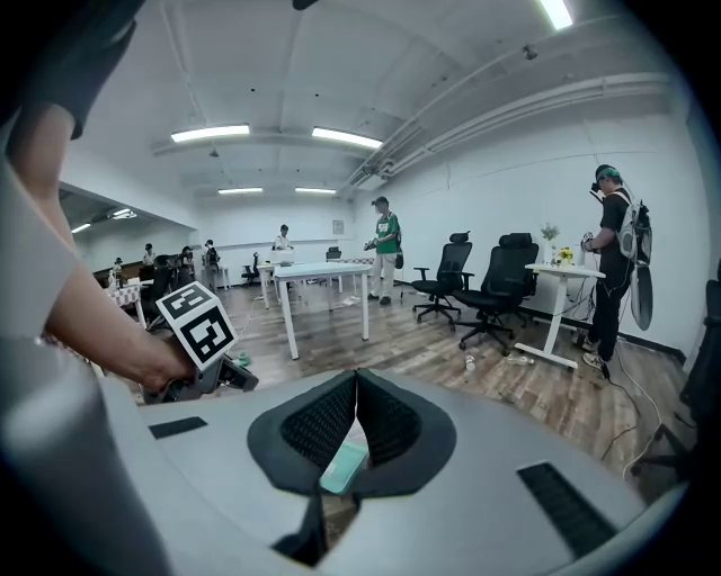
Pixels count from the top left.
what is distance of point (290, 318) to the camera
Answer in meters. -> The depth is 1.295 meters.
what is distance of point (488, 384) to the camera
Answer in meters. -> The depth is 0.884 meters.
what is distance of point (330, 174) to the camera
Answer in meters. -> The depth is 4.600 meters.
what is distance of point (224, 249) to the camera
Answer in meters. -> The depth is 4.504 meters.
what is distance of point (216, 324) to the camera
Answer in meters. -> The depth is 0.167 meters.
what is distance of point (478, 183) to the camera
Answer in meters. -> The depth is 2.260 meters.
